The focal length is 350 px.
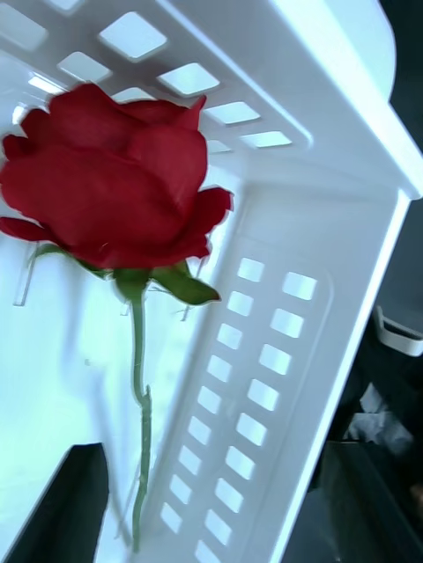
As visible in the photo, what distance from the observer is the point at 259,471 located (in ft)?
0.73

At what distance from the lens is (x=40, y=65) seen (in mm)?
138

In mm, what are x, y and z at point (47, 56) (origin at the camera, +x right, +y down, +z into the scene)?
(-61, -86, 130)

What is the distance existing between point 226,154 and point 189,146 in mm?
98

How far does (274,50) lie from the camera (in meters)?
0.10

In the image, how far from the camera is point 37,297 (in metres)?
0.18

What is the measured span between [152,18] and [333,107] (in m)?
0.07

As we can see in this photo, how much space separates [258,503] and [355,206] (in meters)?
0.20

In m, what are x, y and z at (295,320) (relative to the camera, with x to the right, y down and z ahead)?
(0.056, 0.024, 0.218)

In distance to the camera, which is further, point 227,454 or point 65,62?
point 227,454

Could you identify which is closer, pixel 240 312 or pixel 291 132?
pixel 291 132

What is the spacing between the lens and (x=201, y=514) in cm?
24.6

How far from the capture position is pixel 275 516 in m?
0.21

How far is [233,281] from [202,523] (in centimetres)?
17.5

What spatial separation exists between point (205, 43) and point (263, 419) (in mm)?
204

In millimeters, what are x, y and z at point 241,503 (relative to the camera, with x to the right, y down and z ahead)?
(23, 146, 227)

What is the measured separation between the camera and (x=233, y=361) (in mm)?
243

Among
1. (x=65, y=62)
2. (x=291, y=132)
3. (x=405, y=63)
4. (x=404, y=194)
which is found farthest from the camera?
(x=405, y=63)

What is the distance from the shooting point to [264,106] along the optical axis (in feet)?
0.45

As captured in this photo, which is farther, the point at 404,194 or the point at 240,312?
the point at 240,312

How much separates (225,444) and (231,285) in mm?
112

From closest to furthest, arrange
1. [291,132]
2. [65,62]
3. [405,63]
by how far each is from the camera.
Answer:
[65,62] < [291,132] < [405,63]

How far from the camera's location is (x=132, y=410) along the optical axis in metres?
0.24
